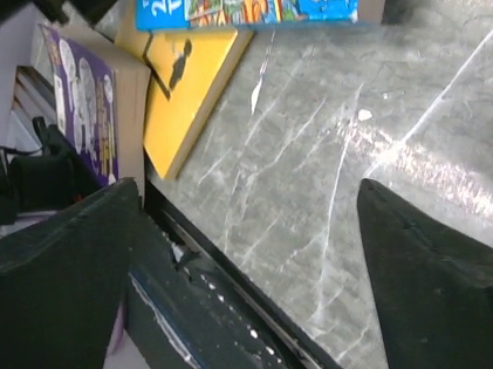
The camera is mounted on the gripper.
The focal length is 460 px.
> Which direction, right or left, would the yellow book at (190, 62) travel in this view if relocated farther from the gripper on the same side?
Left
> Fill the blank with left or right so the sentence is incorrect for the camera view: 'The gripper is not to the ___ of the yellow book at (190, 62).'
Right
